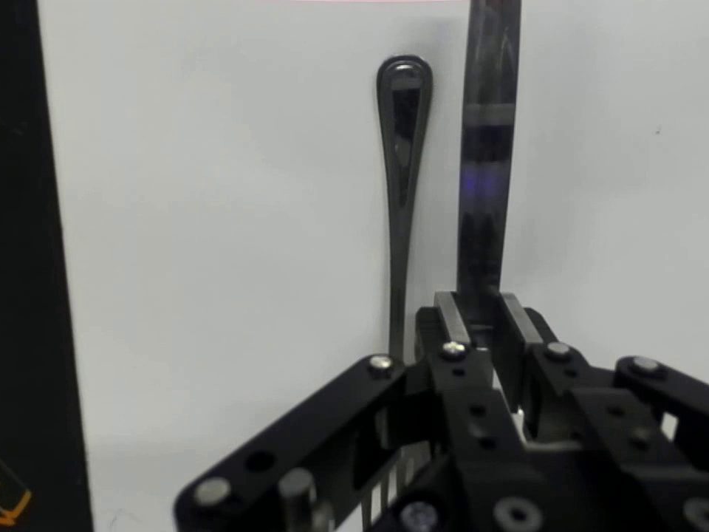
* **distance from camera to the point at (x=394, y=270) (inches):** 8
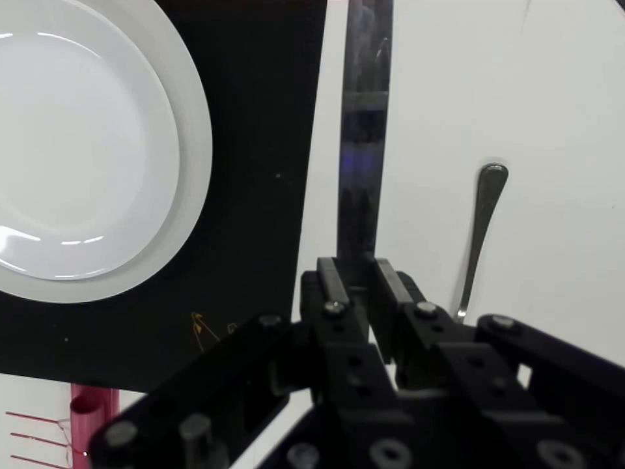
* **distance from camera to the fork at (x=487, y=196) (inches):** 13
